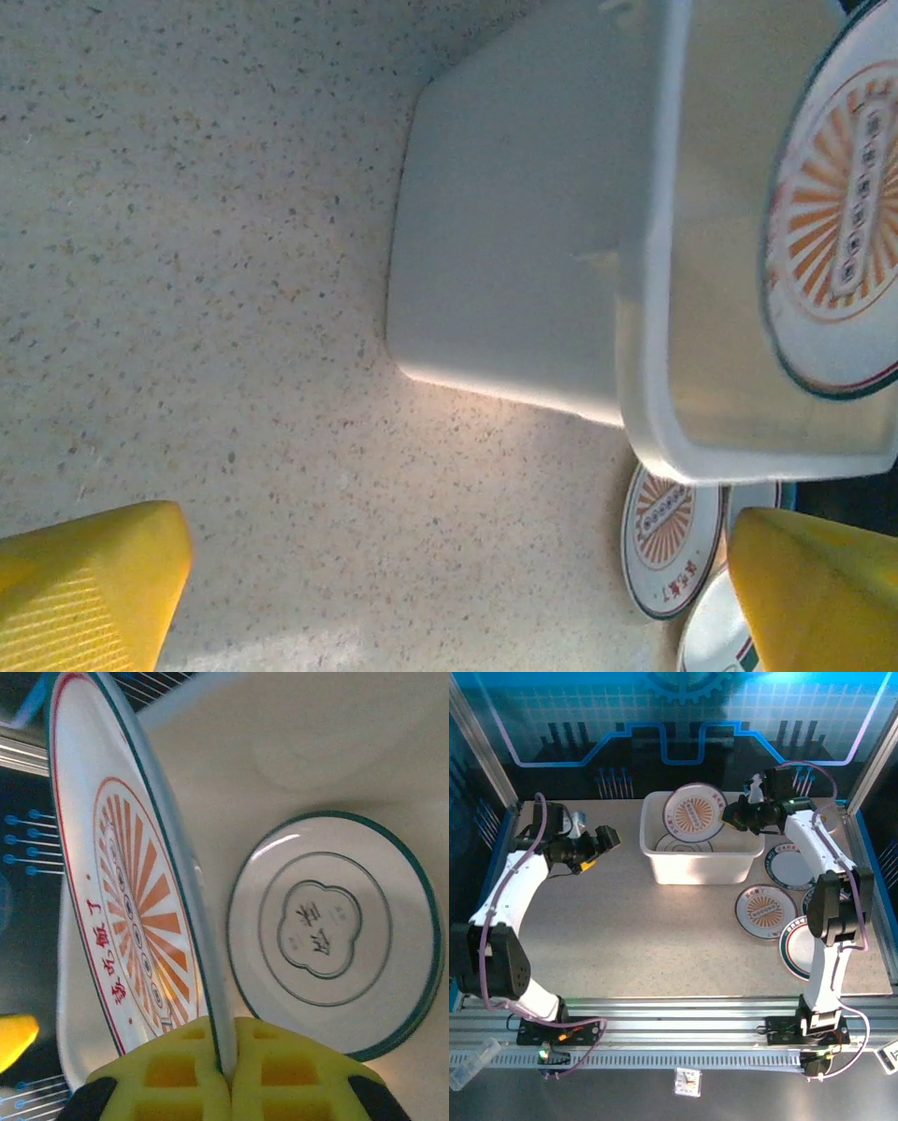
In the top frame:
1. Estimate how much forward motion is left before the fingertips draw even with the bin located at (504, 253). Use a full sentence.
Moving straight along its axis, the tool tip reaches the level of the bin located at (504, 253) after 16.2 centimetres.
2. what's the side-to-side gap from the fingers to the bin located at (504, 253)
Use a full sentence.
In the left-right direction, the bin located at (504, 253) is displaced from the claw by 2.0 centimetres right.
